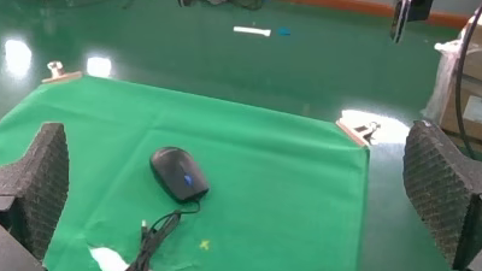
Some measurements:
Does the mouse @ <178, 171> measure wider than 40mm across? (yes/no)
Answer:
yes
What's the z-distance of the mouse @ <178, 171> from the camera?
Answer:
Around 0.748m.
